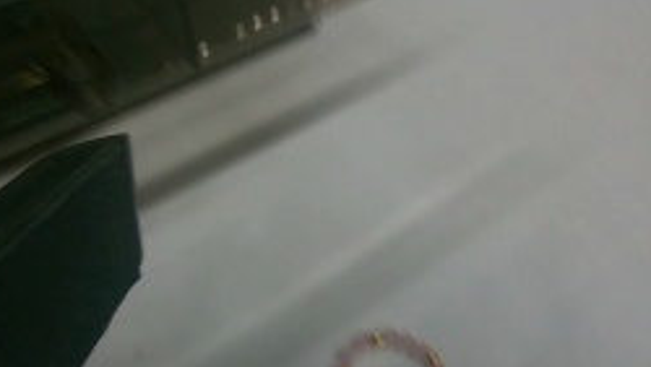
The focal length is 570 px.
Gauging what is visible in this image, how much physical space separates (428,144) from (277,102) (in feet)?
0.192

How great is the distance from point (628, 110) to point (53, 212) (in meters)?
0.205

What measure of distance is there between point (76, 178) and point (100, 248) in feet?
0.035

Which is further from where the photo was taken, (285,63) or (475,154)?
(285,63)

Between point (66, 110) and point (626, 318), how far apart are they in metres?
0.151

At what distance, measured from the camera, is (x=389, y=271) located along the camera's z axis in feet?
0.552

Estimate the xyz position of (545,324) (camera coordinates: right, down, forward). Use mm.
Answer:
(61, 39, 158)

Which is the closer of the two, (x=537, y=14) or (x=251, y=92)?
(x=251, y=92)

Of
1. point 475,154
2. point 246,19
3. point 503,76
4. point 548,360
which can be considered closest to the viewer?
point 246,19

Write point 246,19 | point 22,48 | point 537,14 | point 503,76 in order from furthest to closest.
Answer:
point 537,14, point 503,76, point 246,19, point 22,48

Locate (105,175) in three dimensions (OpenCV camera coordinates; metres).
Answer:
(-0.031, -0.001, 0.081)

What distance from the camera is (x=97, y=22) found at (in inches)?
3.97

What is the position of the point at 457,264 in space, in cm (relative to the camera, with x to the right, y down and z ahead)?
(3.9, 2.4, 16.9)

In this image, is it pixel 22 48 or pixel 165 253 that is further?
pixel 165 253

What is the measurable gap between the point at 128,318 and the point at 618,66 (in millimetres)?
204

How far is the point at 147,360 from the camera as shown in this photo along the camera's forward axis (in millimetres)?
153

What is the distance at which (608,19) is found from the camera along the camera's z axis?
0.243 m

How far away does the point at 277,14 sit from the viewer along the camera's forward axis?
126 millimetres

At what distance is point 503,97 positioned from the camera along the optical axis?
0.699 ft

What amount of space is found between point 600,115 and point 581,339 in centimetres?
9.2

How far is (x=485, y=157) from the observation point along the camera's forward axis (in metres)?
0.194

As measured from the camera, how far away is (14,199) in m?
0.072

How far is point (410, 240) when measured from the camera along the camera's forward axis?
0.174 meters
